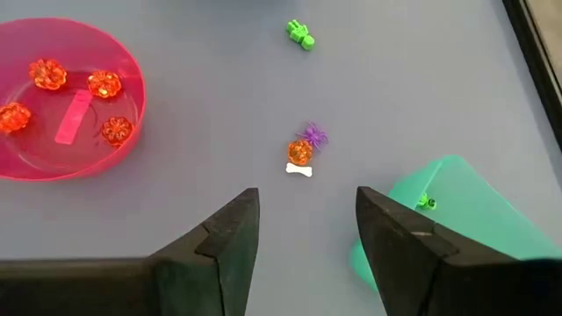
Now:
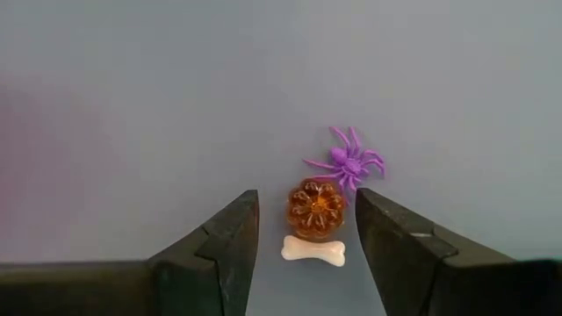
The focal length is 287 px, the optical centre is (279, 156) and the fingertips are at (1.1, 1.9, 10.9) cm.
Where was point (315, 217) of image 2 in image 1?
[300, 154]
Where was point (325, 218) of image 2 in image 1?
[304, 155]
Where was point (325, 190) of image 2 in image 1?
[304, 144]
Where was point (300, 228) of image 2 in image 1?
[293, 159]
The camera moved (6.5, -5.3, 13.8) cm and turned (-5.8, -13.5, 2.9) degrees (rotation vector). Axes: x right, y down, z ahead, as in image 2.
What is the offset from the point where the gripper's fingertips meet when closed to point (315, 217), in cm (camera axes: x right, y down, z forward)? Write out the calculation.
Same point in image 1: (300, 154)
Lens distortion: small
Without the rotation = (300, 154) rotated by (5.8, 13.5, -2.9) degrees = (370, 121)
Parallax in y = 121 − 217 = -96 px
Pixels from centre = 121 − 156 = -35 px
Depth = (focal length × move down − pixels from centre × move ahead) / parallax = (287 × (-5.3) − (-35) × 13.8) / (-96) = (-1521.1 − (-483)) / (-96) = -1038.1 / (-96) = 10.8 cm
Right of the camera = (x − centre x) × depth / focal length = (315 − 279) × 10.8 / 287 = 1.4 cm
Down from the camera = (y − centre y) × depth / focal length = (217 − 156) × 10.8 / 287 = 2.3 cm
Offset = (right, down, depth) − fingertips = (1.4, 2.3, 10.8) − (1.1, 1.9, 10.9) = (0.3, 0.4, -0.1) cm
Between the fingers? yes
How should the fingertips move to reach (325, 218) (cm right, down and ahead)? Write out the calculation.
Same point in image 1: (304, 155)
Lens distortion: small
Without the rotation = (304, 155) rotated by (5.8, 13.5, -2.9) degrees = (374, 122)
Parallax in y = 122 − 218 = -96 px
Pixels from centre = 122 − 156 = -34 px
Depth = (focal length × move down − pixels from centre × move ahead) / parallax = (287 × (-5.3) − (-34) × 13.8) / (-96) = (-1521.1 − (-469.2)) / (-96) = -1051.9 / (-96) = 11.0 cm
Right of the camera = (x − centre x) × depth / focal length = (325 − 279) × 11.0 / 287 = 1.8 cm
Down from the camera = (y − centre y) × depth / focal length = (218 − 156) × 11.0 / 287 = 2.4 cm
Offset = (right, down, depth) − fingertips = (1.8, 2.4, 11.0) − (1.1, 1.9, 10.9) = (0.7, 0.5, 0.1) cm
Between the fingers? yes
